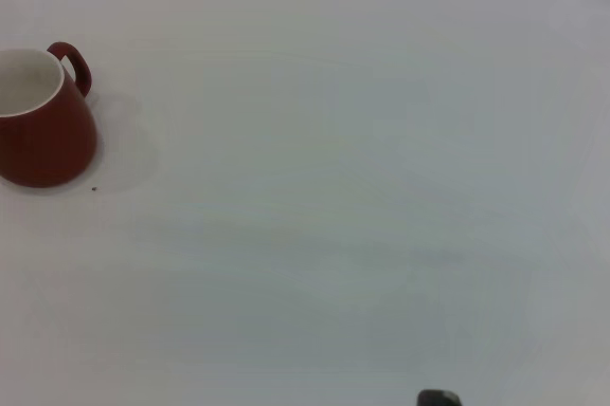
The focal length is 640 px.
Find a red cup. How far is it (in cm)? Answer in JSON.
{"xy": [48, 131], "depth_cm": 50.3}
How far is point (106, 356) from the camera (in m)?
0.49
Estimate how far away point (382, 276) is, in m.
0.53
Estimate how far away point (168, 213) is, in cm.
55.5
